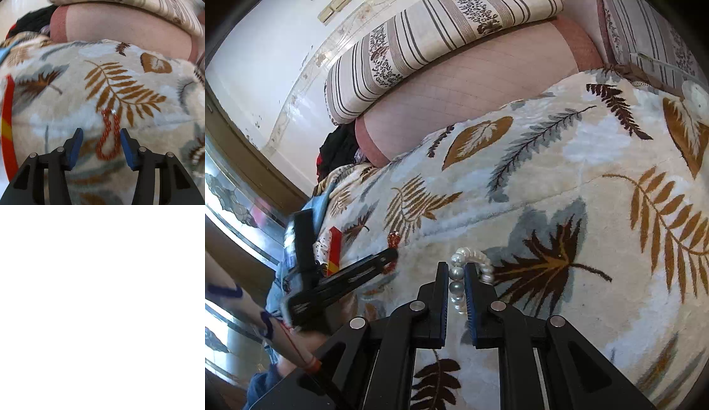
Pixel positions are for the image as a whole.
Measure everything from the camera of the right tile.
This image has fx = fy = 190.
i need the depth for the surface at <289, 249>
Reply in plain English.
I'd estimate 14.1 centimeters.
Guess how far the surface at <411, 209> is from the lens. Reply in plain English.
The surface at <411, 209> sits about 32.3 centimeters away.
Give me the depth of the pink bolster at <473, 95>. Reply in plain English.
It's 41.0 centimeters away.
Is the red beads at <393, 238> nearer the camera than the surface at <290, 264>, or is it the reverse? Reply in plain English.
I'd say the surface at <290, 264>.
Give me the depth of the surface at <358, 128>. Reply in plain English.
Roughly 55.2 centimeters.
Range to the surface at <309, 175>? Reply in plain English.
Looks like 107.1 centimeters.
